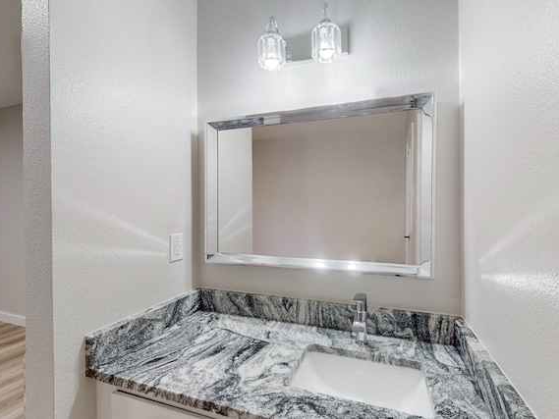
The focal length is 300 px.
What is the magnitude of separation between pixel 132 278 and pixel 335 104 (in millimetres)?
990

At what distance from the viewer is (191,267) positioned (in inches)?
53.3

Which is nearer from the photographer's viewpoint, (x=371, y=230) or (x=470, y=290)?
(x=470, y=290)

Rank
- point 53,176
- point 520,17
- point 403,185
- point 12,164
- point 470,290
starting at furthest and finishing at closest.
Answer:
1. point 12,164
2. point 403,185
3. point 470,290
4. point 53,176
5. point 520,17

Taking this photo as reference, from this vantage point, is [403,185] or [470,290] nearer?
[470,290]

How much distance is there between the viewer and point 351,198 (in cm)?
116

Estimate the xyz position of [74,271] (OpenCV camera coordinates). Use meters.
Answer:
(-0.58, 0.18, 0.84)

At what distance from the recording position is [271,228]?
50.0 inches

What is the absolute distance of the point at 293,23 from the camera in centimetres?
125

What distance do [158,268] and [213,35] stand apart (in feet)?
3.50

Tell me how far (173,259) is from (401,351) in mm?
918

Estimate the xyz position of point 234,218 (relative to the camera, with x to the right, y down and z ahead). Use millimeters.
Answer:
(-206, 41, 1353)

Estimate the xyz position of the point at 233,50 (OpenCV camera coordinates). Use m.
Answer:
(-0.21, -0.71, 1.33)

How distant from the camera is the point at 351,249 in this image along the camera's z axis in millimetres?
1159

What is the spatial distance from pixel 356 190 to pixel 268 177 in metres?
0.37

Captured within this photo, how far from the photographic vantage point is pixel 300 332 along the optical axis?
114 cm

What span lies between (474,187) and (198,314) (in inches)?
45.9

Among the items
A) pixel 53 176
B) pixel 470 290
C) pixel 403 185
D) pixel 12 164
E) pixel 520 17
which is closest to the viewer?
pixel 520 17

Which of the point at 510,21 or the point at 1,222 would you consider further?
the point at 1,222

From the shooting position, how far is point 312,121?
47.7 inches

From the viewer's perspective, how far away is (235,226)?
135 cm

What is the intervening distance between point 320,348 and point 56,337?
791 mm

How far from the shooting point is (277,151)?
4.15 feet
